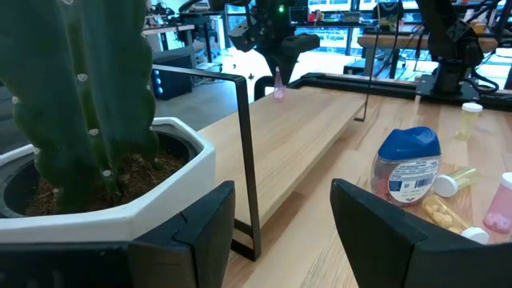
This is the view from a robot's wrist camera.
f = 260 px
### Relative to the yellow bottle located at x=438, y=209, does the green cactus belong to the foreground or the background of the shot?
The foreground.

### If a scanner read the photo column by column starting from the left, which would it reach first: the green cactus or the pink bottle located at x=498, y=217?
The green cactus.

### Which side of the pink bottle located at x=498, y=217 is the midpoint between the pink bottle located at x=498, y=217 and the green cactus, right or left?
Left.

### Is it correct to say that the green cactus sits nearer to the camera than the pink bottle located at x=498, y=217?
Yes.

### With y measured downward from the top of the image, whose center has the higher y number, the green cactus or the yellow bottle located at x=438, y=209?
The yellow bottle.

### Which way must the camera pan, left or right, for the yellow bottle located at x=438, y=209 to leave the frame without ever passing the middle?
Left.

